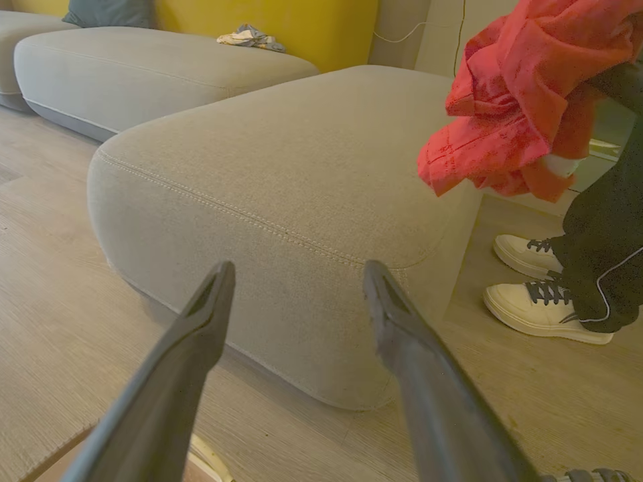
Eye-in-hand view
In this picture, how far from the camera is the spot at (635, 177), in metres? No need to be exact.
Maybe 0.55 m.
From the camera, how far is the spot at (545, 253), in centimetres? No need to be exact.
Approximately 87 cm.
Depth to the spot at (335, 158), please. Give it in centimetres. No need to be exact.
Around 45 cm.
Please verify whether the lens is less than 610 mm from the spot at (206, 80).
No.
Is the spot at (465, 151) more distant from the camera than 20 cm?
Yes.
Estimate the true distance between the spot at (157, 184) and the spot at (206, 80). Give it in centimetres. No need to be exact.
Close to 54 cm.
